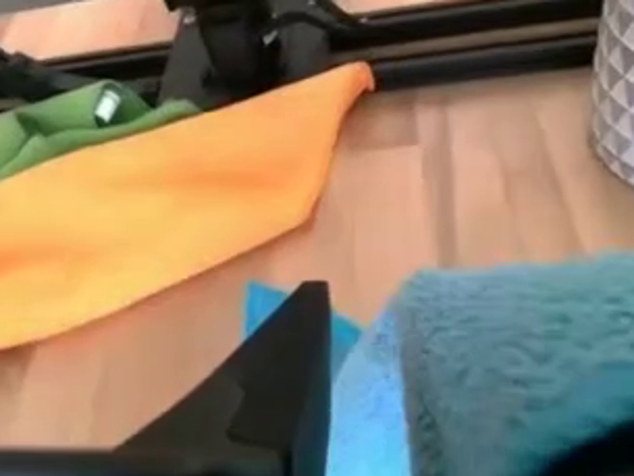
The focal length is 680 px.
The distance between the lens and the spot at [269, 341] is 0.085 metres.
The spot at [354, 11] is at a depth of 0.565 metres.
When the spot at [204, 227] and the spot at [11, 138] are compared by distance to the camera, the closer is the spot at [204, 227].
The estimated distance from the spot at [11, 138] to the spot at [296, 111] is 0.216 metres.
The range from the camera to the spot at [549, 17] is 0.499 metres.
The spot at [9, 125] lies at roughly 0.494 metres from the camera.
The spot at [296, 111] sits 0.449 metres from the camera.
The straight-line distance between the spot at [354, 11] and the spot at [549, 17] is 0.160 metres.
